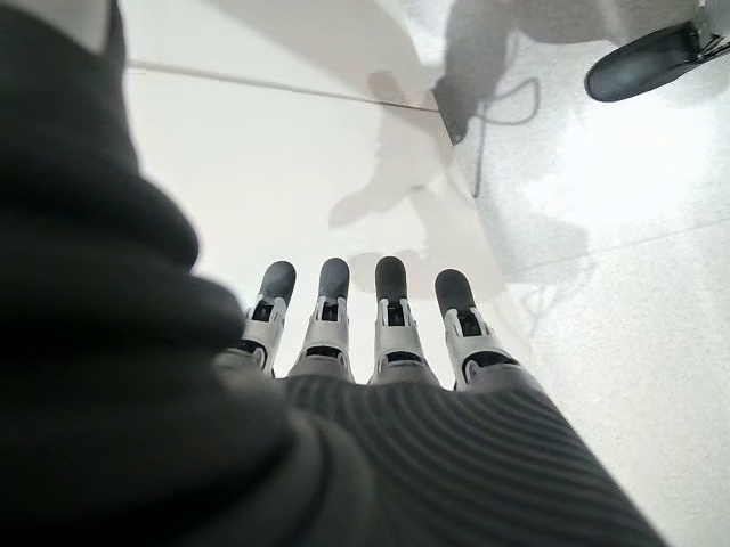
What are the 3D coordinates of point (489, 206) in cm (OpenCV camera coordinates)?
(25.6, -11.7, 56.1)

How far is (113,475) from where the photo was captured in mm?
42

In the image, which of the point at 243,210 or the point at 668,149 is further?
the point at 668,149

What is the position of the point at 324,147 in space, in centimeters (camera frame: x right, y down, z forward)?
(-0.8, -9.3, 24.3)

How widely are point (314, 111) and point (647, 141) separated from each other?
47.4cm

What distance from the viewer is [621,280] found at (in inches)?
19.74

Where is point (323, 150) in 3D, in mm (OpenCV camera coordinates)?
(-9, -90, 240)

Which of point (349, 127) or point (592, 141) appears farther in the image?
point (592, 141)

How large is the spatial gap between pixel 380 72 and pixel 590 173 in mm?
349

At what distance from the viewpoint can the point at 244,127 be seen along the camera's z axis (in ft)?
0.619

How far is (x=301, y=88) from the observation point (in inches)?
9.43

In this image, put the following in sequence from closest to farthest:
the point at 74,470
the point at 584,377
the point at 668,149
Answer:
the point at 74,470 < the point at 668,149 < the point at 584,377

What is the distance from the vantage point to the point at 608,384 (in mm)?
553

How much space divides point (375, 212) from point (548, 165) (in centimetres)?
38.4

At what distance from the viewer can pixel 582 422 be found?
59.3 cm

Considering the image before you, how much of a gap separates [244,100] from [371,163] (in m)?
0.126

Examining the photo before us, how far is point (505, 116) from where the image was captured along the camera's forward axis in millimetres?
511

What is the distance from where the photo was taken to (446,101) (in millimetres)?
541

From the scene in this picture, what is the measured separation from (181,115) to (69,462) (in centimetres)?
16.1

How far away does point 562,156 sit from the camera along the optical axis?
491 mm

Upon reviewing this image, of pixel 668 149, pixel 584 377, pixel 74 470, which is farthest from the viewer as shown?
pixel 584 377

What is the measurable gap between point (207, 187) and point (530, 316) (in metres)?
0.592

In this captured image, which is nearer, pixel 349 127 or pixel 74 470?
pixel 74 470
